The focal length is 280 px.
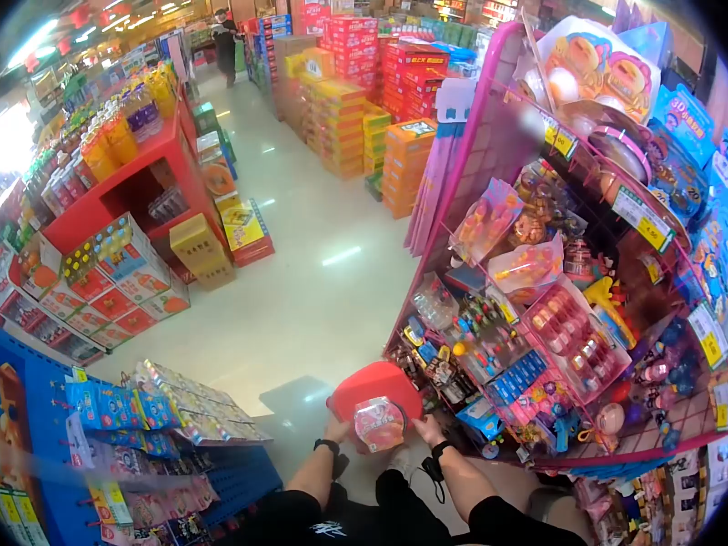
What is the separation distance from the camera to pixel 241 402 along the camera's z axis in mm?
1811

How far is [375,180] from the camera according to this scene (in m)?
1.892

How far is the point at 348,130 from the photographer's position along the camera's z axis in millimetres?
1749

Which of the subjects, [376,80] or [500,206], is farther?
[376,80]

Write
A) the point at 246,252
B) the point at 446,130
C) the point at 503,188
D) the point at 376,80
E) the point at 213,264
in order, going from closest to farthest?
the point at 446,130, the point at 503,188, the point at 213,264, the point at 246,252, the point at 376,80

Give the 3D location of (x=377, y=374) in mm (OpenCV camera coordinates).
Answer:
(46, 342, 901)

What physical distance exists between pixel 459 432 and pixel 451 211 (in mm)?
1021

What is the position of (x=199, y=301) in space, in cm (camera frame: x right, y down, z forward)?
(-108.9, 18.3, 161.8)

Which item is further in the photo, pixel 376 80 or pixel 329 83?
pixel 376 80

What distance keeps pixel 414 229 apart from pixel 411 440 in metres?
1.017

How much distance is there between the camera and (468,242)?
0.538m

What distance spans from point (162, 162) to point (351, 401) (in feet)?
4.613

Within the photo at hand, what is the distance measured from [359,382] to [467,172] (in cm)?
72.7

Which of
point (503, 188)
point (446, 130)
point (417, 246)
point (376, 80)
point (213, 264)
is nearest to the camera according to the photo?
point (446, 130)

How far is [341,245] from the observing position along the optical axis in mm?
2289

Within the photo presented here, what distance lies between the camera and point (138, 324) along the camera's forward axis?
1.381 meters

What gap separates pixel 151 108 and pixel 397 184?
150.8 centimetres

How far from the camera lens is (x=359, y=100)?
1.585 m

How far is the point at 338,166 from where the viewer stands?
80.39 inches

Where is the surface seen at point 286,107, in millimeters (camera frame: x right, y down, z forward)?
(-735, -1611, 2293)

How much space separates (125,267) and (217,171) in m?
0.828

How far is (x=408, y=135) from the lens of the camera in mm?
1432
